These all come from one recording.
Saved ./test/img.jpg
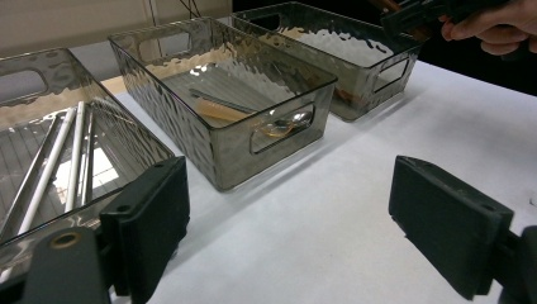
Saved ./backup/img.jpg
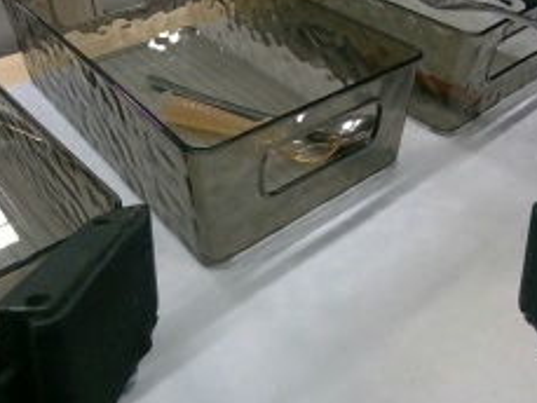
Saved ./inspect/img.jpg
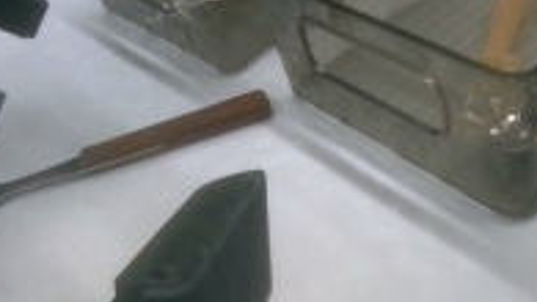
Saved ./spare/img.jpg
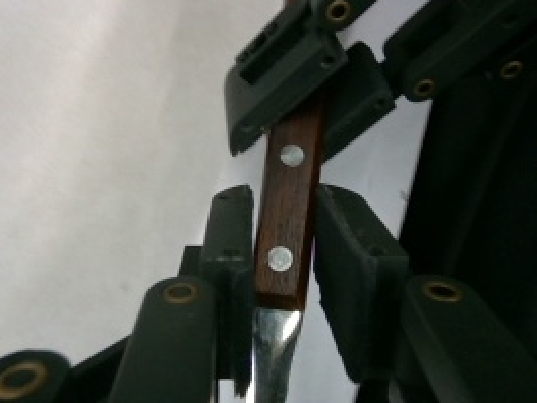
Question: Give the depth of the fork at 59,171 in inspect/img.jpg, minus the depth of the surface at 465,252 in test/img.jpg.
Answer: 25.9 centimeters.

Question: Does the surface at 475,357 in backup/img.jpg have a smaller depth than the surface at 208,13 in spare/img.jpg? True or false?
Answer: False.

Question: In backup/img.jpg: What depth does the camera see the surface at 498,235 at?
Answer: 28.0 centimeters.

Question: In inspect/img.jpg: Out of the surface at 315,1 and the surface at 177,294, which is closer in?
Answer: The surface at 177,294.

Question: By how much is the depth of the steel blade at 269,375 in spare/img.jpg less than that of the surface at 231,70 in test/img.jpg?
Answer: 35.0 centimeters.

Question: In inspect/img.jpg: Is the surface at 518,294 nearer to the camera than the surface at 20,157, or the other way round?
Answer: The surface at 518,294.

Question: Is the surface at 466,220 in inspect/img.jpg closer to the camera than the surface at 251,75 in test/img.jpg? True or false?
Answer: True.

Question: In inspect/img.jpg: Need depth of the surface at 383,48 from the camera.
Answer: 22.2 centimeters.

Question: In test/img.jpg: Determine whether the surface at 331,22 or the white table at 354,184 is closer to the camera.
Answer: The white table at 354,184.

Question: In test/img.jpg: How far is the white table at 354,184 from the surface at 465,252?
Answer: 21.4 centimeters.

